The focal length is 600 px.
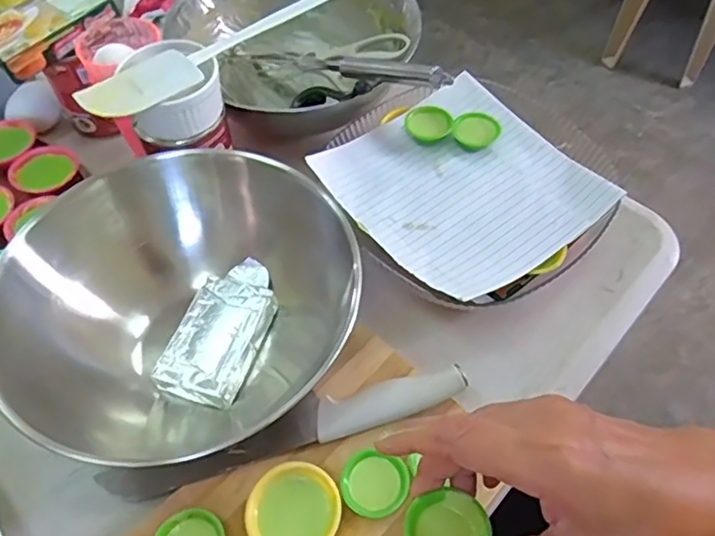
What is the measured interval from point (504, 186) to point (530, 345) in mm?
136

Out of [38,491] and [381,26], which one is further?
[381,26]

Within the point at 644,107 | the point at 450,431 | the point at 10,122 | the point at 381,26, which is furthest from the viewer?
the point at 644,107

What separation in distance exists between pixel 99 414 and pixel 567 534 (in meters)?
0.286

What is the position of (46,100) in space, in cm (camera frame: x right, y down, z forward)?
(-31.3, -17.1, 62.0)

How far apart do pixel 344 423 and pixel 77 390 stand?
0.563 ft

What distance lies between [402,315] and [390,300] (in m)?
0.016

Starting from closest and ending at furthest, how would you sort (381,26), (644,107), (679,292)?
(381,26), (679,292), (644,107)

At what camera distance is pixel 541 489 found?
0.260 m

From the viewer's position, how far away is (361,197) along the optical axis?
1.655 feet

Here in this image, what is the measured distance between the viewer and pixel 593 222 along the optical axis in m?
0.473

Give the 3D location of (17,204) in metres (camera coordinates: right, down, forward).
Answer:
(-0.297, -0.057, 0.544)

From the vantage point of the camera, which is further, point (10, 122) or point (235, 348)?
point (10, 122)

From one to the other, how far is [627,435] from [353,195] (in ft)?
0.969

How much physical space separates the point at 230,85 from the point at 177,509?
424 millimetres

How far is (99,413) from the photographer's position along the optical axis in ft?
1.293

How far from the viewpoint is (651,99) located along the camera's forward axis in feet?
5.691

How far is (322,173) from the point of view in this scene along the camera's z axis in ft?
1.682

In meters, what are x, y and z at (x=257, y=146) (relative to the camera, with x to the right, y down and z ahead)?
(-0.100, -0.123, 0.609)

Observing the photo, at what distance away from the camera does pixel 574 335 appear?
0.485m

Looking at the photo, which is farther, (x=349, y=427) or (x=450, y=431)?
(x=349, y=427)

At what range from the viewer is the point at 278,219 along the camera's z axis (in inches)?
19.41

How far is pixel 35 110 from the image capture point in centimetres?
61.9
